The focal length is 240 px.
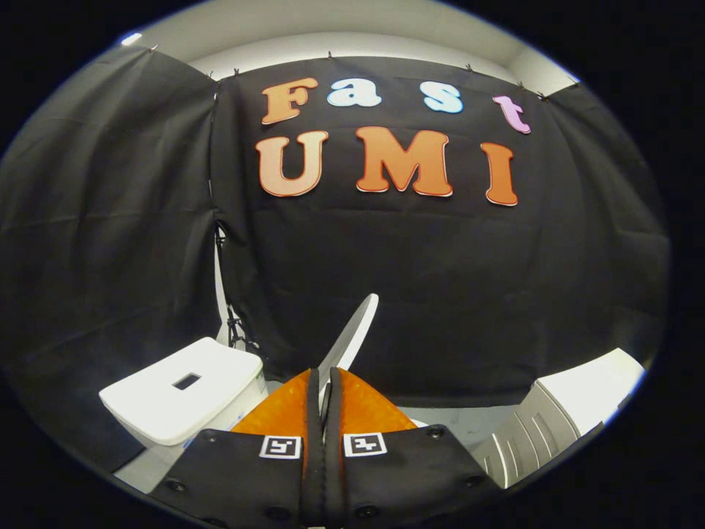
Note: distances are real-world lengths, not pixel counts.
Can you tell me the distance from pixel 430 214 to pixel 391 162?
284 millimetres

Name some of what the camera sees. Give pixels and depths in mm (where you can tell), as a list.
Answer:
- raised toilet lid (351,335)
- white tank (180,397): 273 mm

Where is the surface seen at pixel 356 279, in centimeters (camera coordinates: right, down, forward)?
(1.8, 7.4, 103.0)

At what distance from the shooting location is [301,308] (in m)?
1.14

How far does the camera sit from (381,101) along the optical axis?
0.86m

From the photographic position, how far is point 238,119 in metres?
1.01

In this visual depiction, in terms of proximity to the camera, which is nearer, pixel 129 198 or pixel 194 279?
pixel 129 198

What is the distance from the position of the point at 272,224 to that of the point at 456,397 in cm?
145.9

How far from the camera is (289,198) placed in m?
1.02

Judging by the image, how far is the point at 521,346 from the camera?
3.077 feet

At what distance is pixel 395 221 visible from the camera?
3.109 feet

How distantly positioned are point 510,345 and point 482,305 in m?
0.34

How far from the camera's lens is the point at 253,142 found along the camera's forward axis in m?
1.01

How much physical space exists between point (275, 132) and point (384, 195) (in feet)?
2.14

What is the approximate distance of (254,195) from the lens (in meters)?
1.08

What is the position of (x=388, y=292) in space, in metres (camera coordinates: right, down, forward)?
(0.157, 0.137, 1.014)

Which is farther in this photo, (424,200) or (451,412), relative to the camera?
(451,412)
